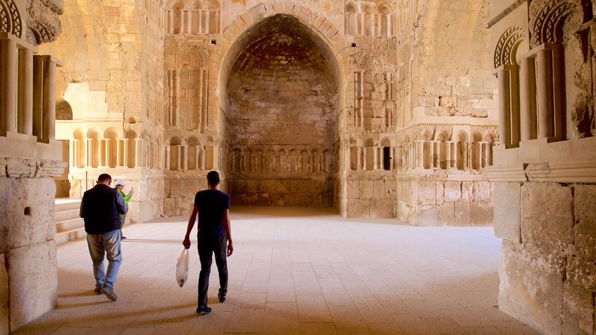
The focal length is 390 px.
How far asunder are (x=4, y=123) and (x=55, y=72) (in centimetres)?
103

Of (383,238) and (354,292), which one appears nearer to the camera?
(354,292)

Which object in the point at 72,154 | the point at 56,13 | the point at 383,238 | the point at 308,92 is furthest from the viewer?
the point at 308,92

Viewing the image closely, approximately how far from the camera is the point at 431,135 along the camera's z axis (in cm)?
1233

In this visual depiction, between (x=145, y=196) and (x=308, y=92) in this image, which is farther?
(x=308, y=92)

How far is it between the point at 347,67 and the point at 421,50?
2.83 metres

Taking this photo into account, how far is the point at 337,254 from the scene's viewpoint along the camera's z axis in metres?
7.64

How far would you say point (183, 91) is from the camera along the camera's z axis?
14065 millimetres

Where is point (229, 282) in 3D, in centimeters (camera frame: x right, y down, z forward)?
(-95, 161, 555)

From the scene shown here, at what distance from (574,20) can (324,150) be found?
48.7ft

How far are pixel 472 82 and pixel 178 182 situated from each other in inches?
408

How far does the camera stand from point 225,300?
4.78 metres

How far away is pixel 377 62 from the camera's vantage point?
560 inches

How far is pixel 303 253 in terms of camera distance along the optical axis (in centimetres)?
776

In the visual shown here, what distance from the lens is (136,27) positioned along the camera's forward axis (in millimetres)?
11660

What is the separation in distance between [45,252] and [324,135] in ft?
48.8

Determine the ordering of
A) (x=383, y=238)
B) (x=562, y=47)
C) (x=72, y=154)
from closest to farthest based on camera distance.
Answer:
(x=562, y=47), (x=383, y=238), (x=72, y=154)

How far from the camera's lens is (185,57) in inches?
551

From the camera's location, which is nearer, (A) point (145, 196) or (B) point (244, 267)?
(B) point (244, 267)

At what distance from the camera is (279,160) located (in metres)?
18.5

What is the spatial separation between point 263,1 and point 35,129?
11.3 metres

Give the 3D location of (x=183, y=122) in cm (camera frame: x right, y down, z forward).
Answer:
(-411, -163, 1407)

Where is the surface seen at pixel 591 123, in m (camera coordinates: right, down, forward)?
(2.64, -0.40, 3.58)
